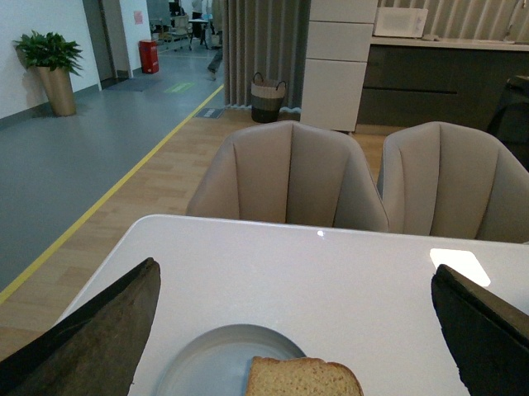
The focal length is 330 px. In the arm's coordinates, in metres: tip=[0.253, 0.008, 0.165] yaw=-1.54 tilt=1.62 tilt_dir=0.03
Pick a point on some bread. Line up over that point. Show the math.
Bread: pixel (303, 380)
Going straight down, the gripper lands: below the image
Error right in the image ≈ 0.049 m
Error up in the image ≈ 0.172 m
Image right, in the arm's axes = (cos(yaw), sin(yaw)) = (cos(-1.54), sin(-1.54)) = (0.031, -1.000)
Image up, in the arm's axes = (-sin(yaw), cos(yaw)) = (1.000, 0.031)
Move = error right × image right + error up × image up = 0.049 × (0.031, -1.000) + 0.172 × (1.000, 0.031) = (0.174, -0.044) m
Target = tip + move = (0.253, 0.008) + (0.174, -0.044) = (0.427, -0.036) m
Distance to move = √(0.174² + (-0.044)²) = 0.179 m
Lined up before moving (within 0.02 m)? 0.179 ≥ 0.02, so no
